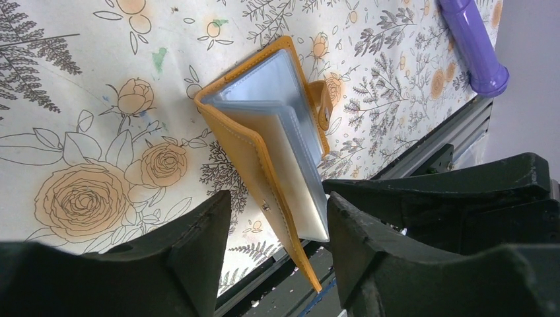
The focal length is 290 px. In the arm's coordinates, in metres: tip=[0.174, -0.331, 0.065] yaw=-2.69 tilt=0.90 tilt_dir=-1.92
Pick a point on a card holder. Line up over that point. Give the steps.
Card holder: at (253, 94)
Spot straight below the gripper: (222, 171)
Gap right in the picture ≈ 0.024 m
Gap up in the picture ≈ 0.049 m
Picture right, in the arm's axes = (cos(yaw), sin(yaw)) = (cos(-2.69), sin(-2.69)) = (-0.900, -0.436)
Picture up, in the arm's axes = (-sin(yaw), cos(yaw)) = (0.436, -0.900)
Move = gap right × picture right + gap up × picture up = 0.024 × (-0.900, -0.436) + 0.049 × (0.436, -0.900) = (0.000, -0.055) m
New position = tip + move = (0.174, -0.331) + (0.000, -0.055) = (0.174, -0.386) m
Length of the move = √(0.000² + (-0.055)²) = 0.055 m
Lined up already (within 0.02 m)? 0.055 ≥ 0.02, so no
